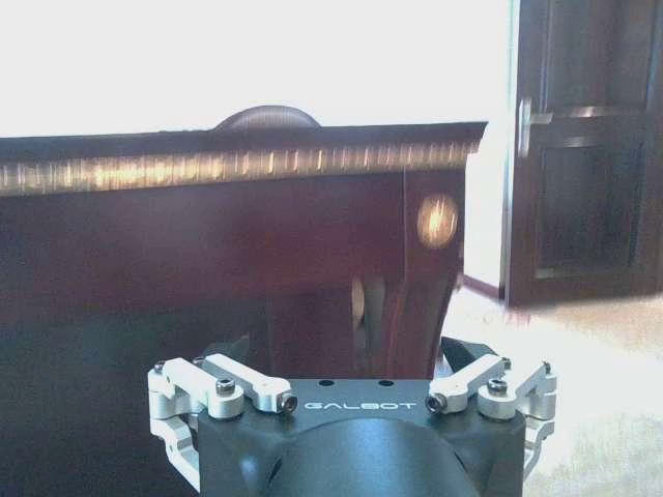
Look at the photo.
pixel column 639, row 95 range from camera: 174cm
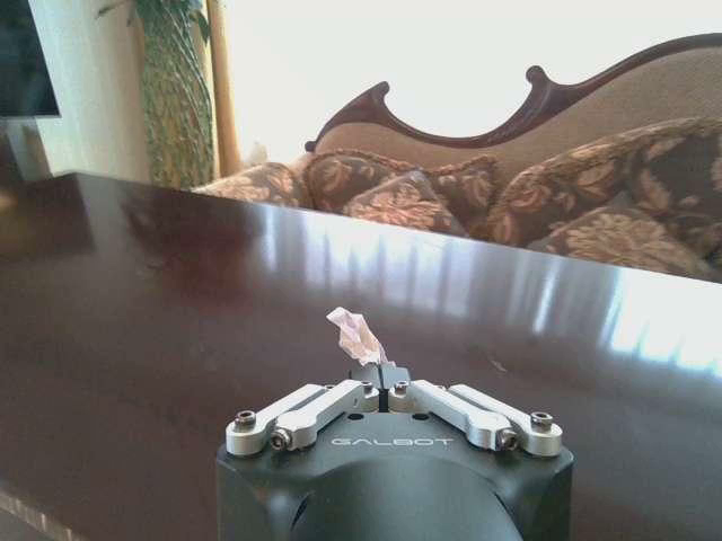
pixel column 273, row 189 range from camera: 152cm
